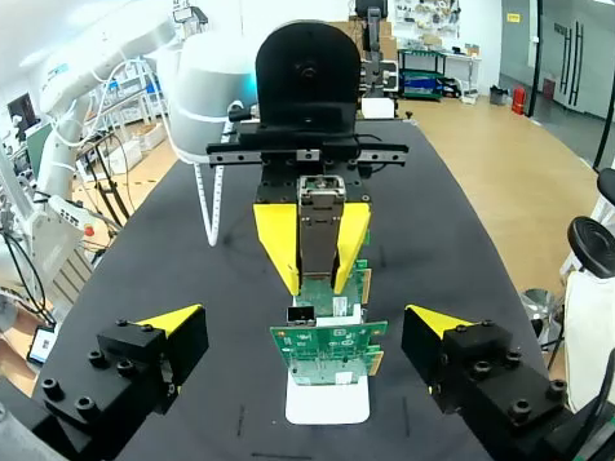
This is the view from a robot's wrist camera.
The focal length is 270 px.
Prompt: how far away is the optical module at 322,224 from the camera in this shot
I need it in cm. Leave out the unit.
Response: 9.1

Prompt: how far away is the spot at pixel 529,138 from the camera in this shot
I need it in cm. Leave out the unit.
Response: 226.4

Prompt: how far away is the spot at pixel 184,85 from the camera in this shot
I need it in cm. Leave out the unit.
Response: 26.5

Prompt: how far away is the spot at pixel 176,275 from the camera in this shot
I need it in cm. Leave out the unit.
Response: 37.5

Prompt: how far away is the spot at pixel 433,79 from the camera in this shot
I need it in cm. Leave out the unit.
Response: 302.9

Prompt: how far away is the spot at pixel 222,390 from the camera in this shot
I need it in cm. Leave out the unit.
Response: 24.2

